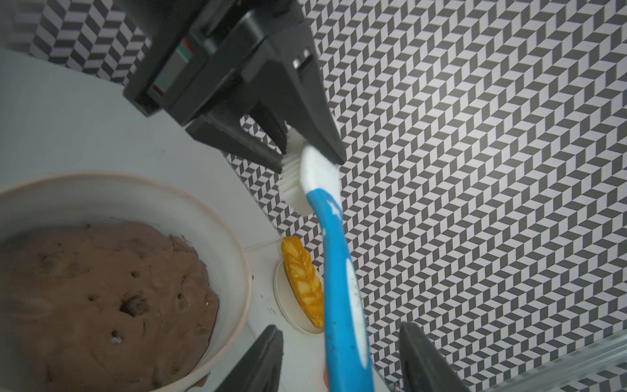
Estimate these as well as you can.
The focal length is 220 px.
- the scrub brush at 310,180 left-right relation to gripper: left
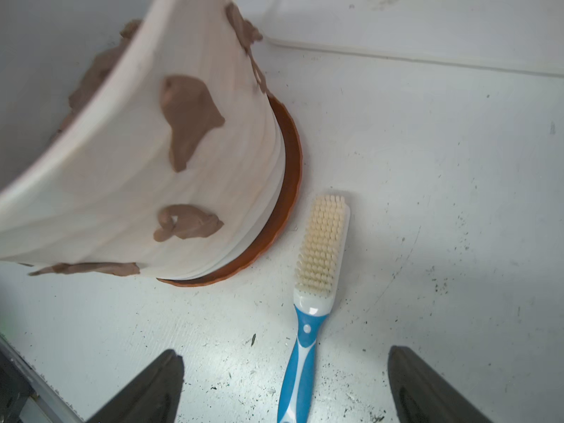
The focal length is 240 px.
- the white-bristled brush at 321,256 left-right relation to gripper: right
